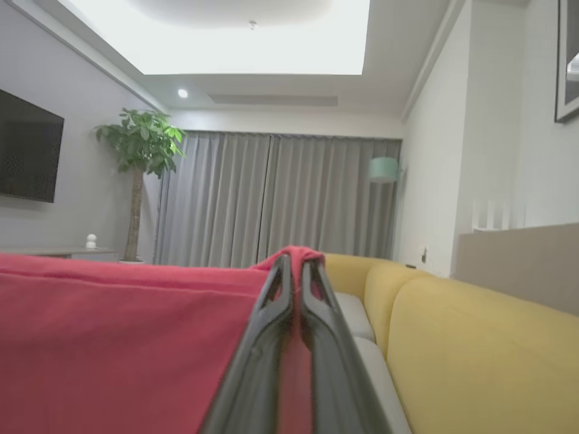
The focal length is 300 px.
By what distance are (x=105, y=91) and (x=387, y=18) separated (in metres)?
2.640

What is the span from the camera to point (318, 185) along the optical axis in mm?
3574

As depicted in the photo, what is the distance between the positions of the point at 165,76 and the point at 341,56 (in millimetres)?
1856

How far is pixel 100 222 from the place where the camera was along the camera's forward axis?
9.679ft

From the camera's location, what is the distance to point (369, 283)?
2212 mm

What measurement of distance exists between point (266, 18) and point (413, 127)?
1.601 m

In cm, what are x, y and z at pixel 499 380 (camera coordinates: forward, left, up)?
(42.1, -32.0, -24.8)

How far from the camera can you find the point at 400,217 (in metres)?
2.999

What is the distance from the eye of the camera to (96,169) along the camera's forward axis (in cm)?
290.9

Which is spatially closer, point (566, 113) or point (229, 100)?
point (566, 113)

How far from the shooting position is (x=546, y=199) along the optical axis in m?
1.217

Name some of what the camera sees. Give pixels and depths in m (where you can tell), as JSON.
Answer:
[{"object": "garment", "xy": [58, 343]}, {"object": "potted plant", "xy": [140, 144], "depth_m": 3.019}, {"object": "low sideboard", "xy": [58, 252]}, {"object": "yellow sofa", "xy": [511, 361], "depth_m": 0.418}]

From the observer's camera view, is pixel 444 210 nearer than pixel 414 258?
Yes

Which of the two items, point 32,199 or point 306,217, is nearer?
point 32,199

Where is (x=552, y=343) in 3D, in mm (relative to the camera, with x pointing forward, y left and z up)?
(393, -376, -179)

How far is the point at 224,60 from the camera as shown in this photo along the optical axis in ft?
9.828

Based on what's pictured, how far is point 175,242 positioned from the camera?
3.801 metres

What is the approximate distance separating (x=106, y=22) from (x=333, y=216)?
276.8cm
